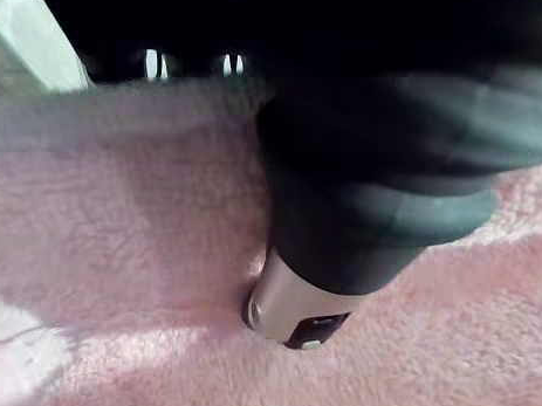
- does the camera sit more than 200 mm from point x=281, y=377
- no
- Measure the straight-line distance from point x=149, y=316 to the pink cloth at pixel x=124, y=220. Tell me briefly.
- My estimate is 34 mm.
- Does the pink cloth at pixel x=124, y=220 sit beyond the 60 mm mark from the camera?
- yes
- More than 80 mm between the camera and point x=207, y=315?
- yes
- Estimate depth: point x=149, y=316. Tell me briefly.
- 115 mm from the camera.
